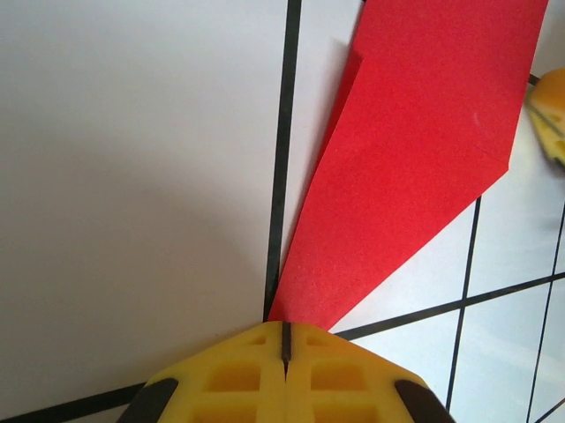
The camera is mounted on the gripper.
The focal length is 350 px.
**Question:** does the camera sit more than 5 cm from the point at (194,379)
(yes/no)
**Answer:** Yes

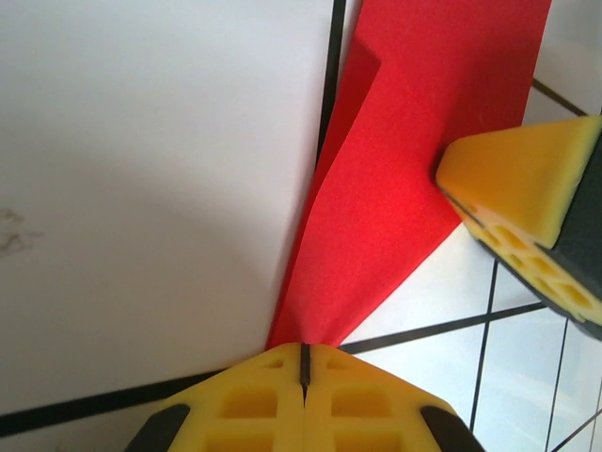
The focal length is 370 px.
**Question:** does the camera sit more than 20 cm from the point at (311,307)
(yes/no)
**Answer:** No

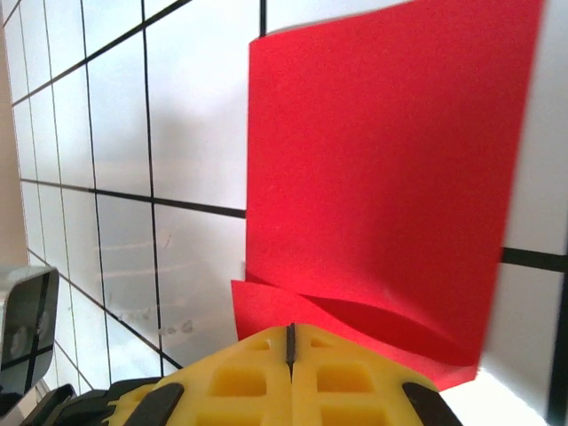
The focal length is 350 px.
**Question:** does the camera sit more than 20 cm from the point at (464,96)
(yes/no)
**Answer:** No

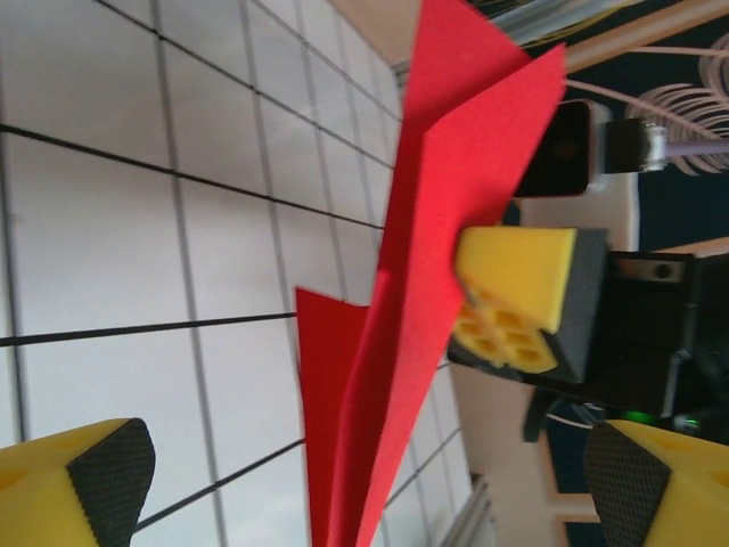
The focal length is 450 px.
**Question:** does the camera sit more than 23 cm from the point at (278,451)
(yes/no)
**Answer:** Yes

